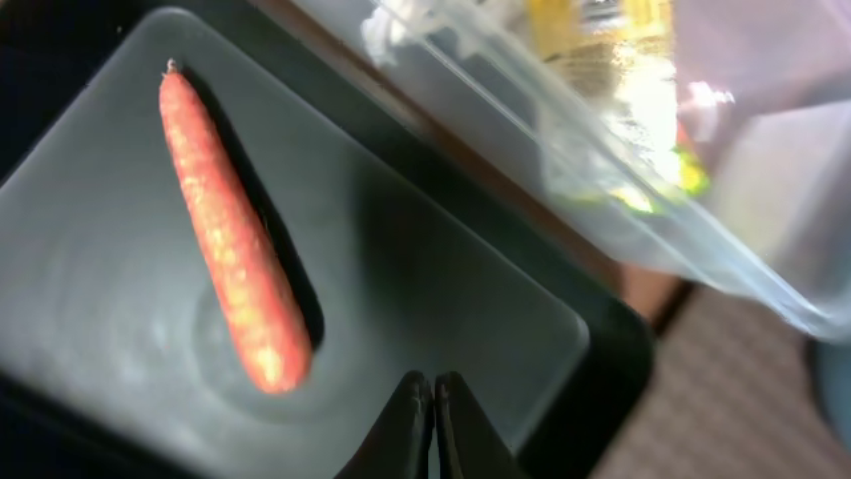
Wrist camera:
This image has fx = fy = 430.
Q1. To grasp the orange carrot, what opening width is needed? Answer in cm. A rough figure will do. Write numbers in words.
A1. two centimetres

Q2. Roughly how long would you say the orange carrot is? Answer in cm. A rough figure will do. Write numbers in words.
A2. fourteen centimetres

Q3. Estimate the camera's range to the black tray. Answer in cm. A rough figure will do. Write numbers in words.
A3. twenty centimetres

